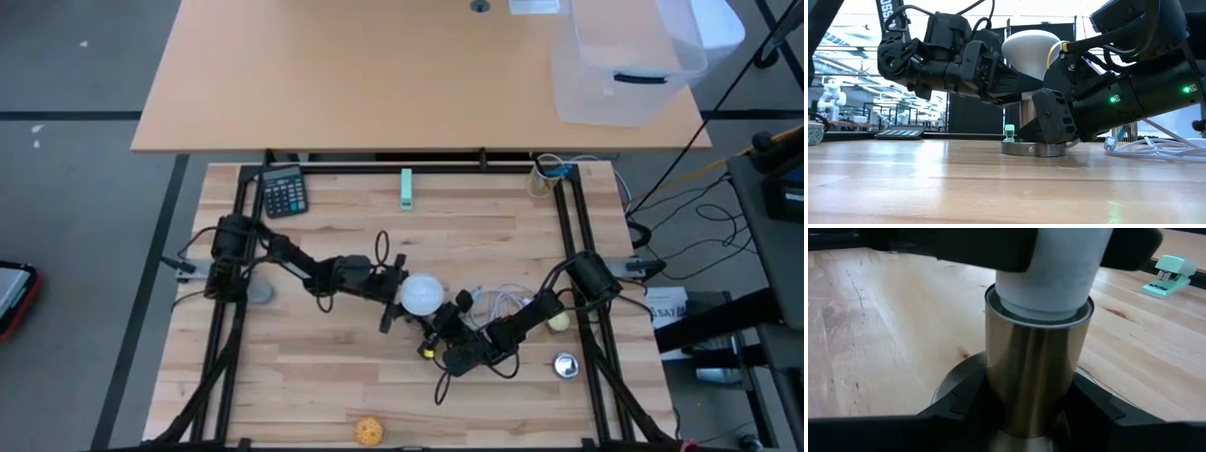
How far vertically does the brass socket at 1035,352 sit from the gripper's forward line, in the gripper's own frame? Reply in plain English.
Answer: To line the gripper up with the brass socket at 1035,352 in its own frame, it must move 30 millimeters up.
What distance separates the brass socket at 1035,352 from the camera? Reply in plain English.
Answer: The brass socket at 1035,352 sits 64 millimeters from the camera.
